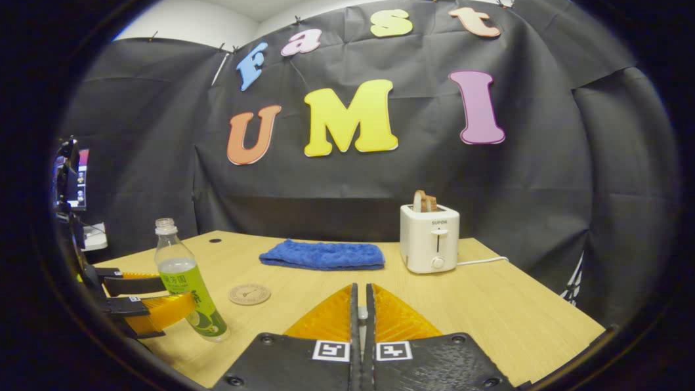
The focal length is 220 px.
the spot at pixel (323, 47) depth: 79.6 cm
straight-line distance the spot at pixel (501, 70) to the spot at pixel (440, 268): 81.2 cm
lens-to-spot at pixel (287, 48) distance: 87.1 cm
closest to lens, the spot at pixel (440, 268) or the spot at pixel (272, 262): The spot at pixel (440, 268)
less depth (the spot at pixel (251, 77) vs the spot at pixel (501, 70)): The spot at pixel (501, 70)
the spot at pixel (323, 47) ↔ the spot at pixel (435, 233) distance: 104.5 cm
